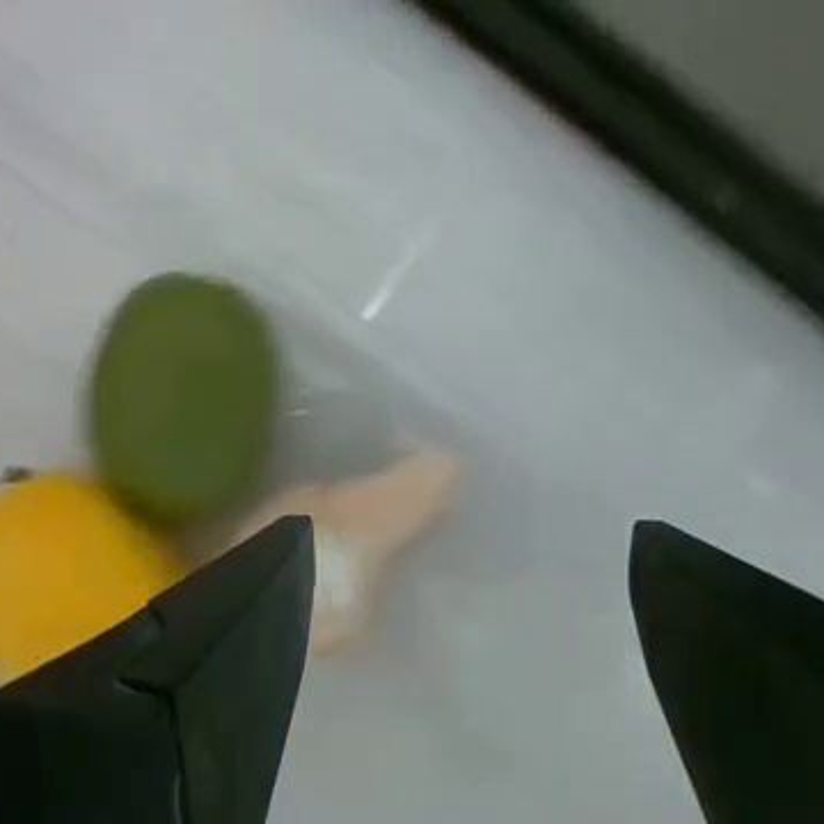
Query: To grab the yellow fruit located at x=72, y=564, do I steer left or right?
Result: left
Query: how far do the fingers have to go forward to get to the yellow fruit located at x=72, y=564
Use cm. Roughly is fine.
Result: 4
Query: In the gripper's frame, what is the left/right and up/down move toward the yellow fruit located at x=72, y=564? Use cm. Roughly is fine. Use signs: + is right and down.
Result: (-8, 3)
